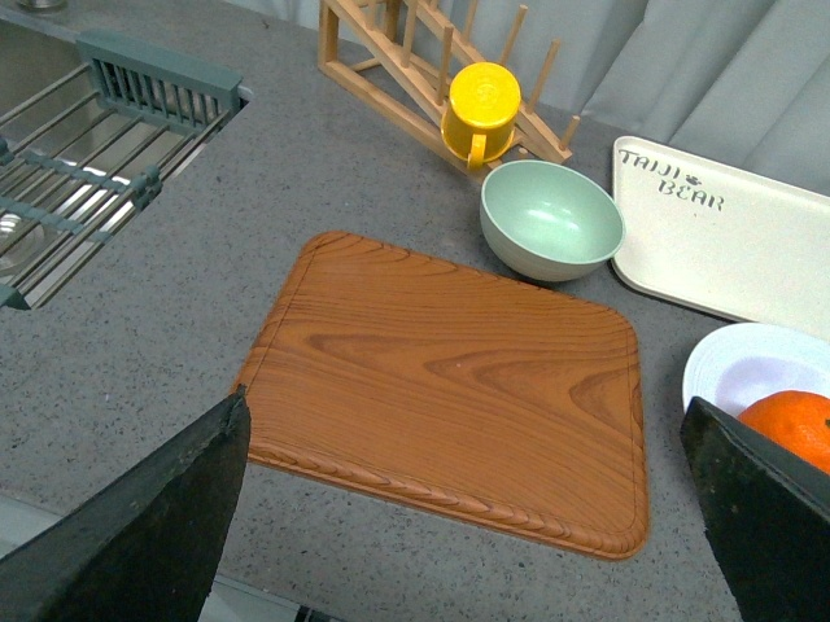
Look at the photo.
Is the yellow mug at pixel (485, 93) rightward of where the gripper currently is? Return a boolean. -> True
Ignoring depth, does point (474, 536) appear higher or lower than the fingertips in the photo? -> In the photo, point (474, 536) appears lower than the fingertips.
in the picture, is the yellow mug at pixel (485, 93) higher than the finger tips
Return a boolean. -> True.
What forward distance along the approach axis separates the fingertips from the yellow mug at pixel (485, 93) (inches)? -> 17.3 in more.
